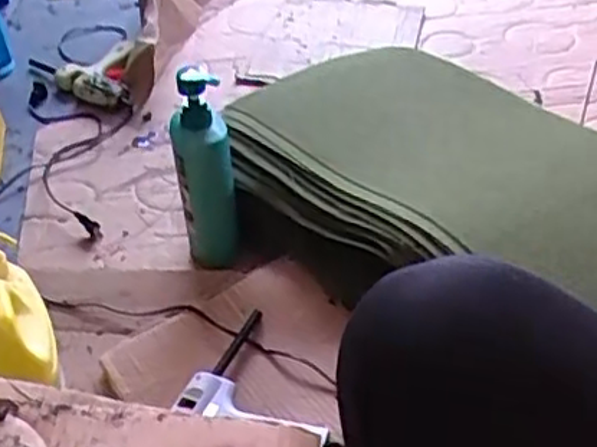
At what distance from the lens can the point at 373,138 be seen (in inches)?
38.96

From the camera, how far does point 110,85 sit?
1.327 metres

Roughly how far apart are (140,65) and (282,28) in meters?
0.295

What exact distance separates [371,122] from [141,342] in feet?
1.236

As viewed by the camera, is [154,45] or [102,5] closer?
[154,45]

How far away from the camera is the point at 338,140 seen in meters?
0.990

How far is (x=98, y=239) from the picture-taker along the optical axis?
1105 millimetres

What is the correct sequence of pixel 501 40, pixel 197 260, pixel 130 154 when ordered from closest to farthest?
pixel 197 260 → pixel 130 154 → pixel 501 40

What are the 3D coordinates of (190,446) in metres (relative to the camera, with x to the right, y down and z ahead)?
(-0.059, 0.122, 0.465)

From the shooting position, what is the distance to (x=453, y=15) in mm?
1504

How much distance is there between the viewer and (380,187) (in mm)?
924

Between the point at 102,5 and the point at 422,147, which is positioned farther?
the point at 102,5

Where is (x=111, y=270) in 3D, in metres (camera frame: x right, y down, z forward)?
(-0.227, 0.058, 1.030)

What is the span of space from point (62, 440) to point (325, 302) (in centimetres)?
54.8

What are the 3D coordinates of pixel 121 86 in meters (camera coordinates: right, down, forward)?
(-0.275, -0.212, 1.319)

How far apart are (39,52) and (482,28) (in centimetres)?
75.3

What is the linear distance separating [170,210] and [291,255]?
8.47 inches

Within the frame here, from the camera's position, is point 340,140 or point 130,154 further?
point 130,154

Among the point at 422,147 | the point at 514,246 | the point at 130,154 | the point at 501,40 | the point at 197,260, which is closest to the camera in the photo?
the point at 514,246

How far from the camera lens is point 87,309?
1.010 meters

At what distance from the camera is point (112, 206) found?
3.800 feet

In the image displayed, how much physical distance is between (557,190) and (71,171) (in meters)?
0.677

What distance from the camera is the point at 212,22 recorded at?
1523 millimetres
